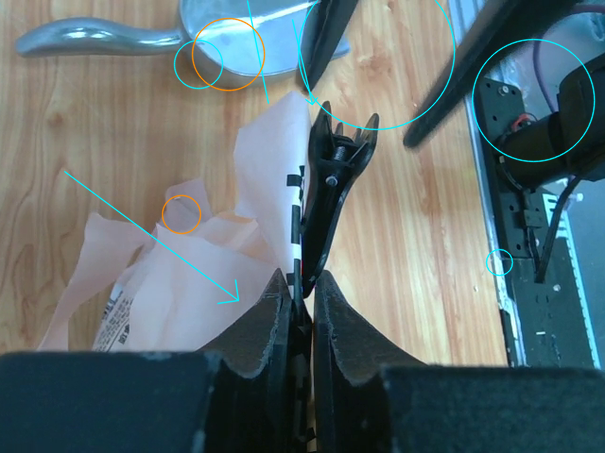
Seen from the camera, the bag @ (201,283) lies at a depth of 15 cm.
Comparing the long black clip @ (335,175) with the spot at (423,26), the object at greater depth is the spot at (423,26).
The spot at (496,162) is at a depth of 42 cm.
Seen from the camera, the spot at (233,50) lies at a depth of 32 cm.
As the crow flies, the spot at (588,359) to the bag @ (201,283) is 44 cm.
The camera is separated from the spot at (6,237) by 23 cm.
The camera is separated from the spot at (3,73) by 25 cm.
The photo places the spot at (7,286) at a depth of 23 cm.
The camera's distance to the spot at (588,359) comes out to 41 cm.
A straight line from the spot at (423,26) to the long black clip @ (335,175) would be 38 cm long.
